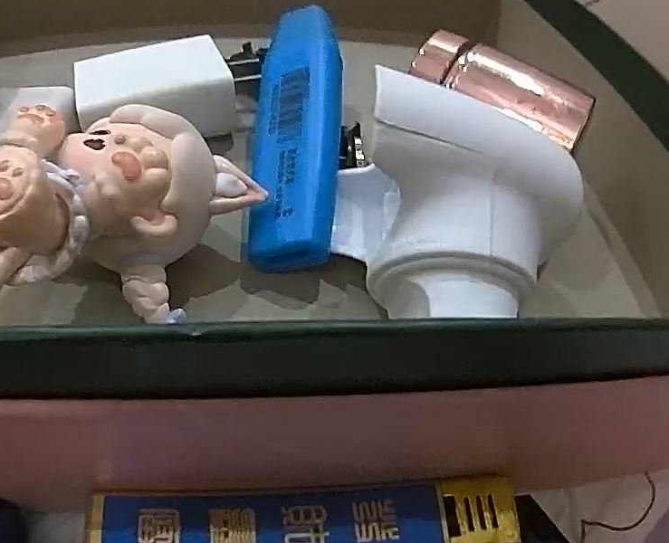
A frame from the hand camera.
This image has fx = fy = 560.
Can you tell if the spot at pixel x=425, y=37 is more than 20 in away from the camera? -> No
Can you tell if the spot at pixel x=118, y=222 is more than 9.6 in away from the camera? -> No
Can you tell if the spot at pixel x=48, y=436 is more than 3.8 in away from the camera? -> No
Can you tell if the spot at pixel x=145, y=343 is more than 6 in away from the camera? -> No
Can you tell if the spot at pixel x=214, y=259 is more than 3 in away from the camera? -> Yes
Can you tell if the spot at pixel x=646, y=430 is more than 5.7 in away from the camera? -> No
